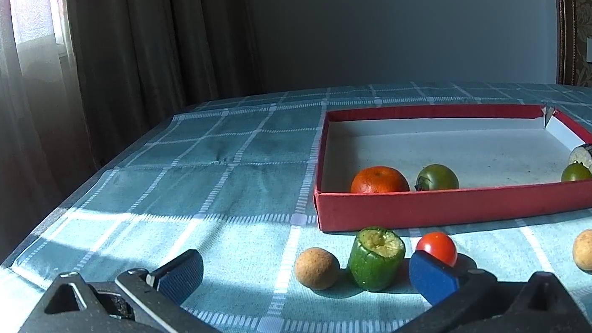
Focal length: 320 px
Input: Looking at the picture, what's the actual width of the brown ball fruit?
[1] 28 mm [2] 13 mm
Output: 1
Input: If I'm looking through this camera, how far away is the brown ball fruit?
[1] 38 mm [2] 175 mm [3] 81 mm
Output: 2
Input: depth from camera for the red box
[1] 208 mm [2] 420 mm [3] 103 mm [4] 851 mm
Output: 1
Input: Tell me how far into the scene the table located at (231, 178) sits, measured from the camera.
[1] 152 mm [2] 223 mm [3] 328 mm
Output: 3
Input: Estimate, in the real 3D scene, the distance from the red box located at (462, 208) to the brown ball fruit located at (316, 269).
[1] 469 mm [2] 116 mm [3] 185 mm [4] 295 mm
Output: 2
